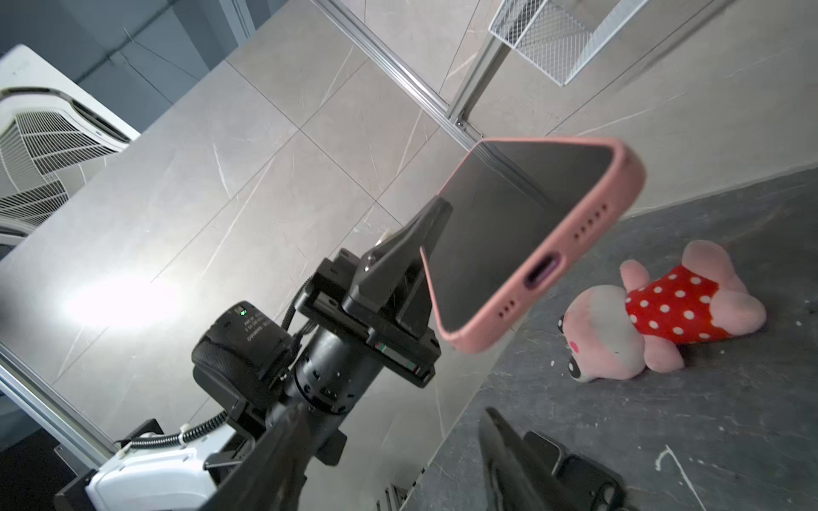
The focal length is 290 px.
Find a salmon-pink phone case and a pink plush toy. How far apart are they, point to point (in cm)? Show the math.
Salmon-pink phone case: at (612, 196), depth ~ 7.0 cm
Pink plush toy: at (623, 328), depth ~ 34.1 cm
Offset in the image plane ~ 24.0 cm
Depth offset = 34.1 - 7.0 = 27.1 cm
Total distance = sqrt(offset in the image plane**2 + depth offset**2) = sqrt(24.0**2 + 27.1**2) = 36.2 cm
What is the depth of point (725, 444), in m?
0.251
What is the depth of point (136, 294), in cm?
59.9
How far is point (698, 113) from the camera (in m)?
0.409
